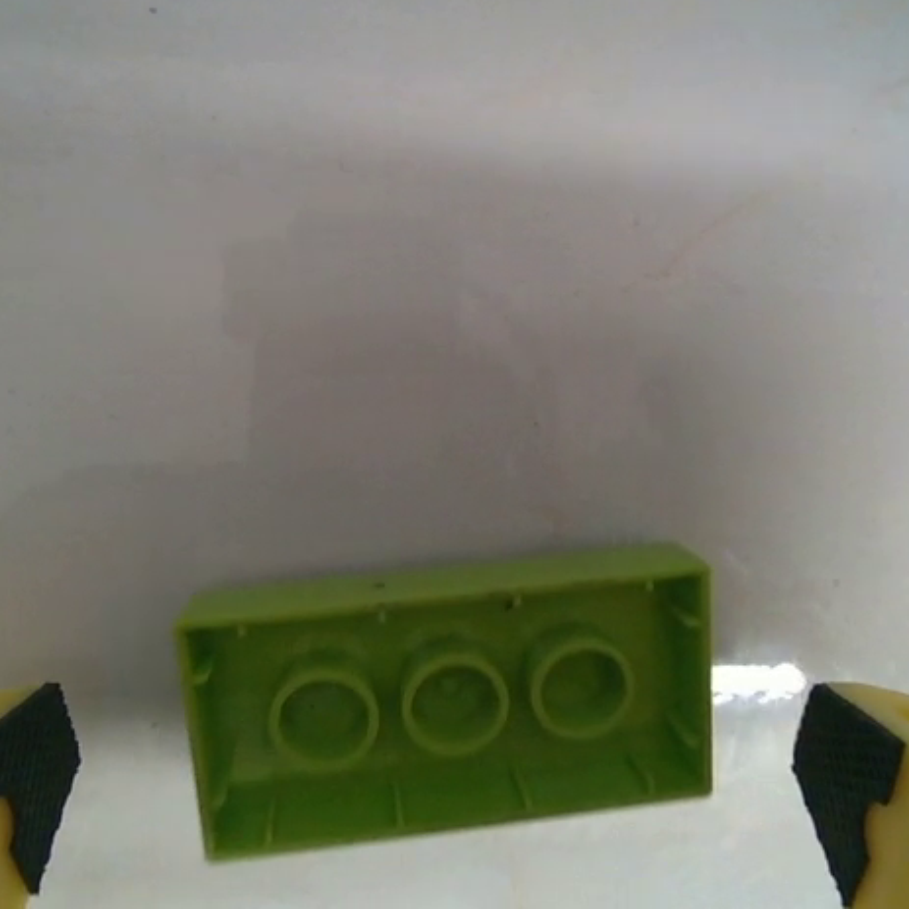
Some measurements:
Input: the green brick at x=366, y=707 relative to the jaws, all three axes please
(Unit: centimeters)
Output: To bring the fingertips to the green brick, the gripper must move 0.8 cm left, 0.1 cm up and 0.1 cm forward.
